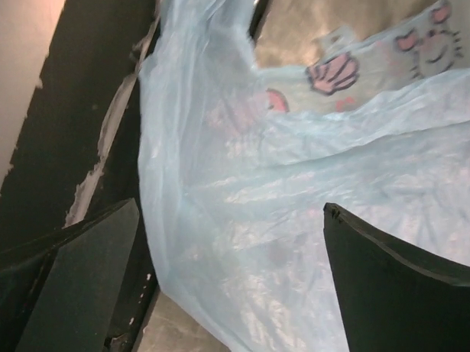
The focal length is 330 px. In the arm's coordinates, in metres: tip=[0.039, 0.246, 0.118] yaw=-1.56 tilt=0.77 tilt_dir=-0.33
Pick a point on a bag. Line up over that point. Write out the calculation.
Bag: pixel (402, 130)
Spot straight below the gripper: (191, 171)
Offset right in the picture ≈ 0.180 m
Offset up in the picture ≈ 0.027 m
Picture right, in the arm's axes = (cos(yaw), sin(yaw)) = (cos(-1.56), sin(-1.56)) = (0.011, -1.000)
Picture up, in the arm's axes = (-sin(yaw), cos(yaw)) = (1.000, 0.011)
Move = offset right × picture right + offset up × picture up = 0.180 × (0.011, -1.000) + 0.027 × (1.000, 0.011) = (0.029, -0.180) m
Target = tip + move = (0.039, 0.246) + (0.029, -0.180) = (0.068, 0.066) m
Length of the move = √(0.029² + (-0.180)²) = 0.182 m
Lined up to begin with (within 0.02 m)? 0.182 ≥ 0.02, so no
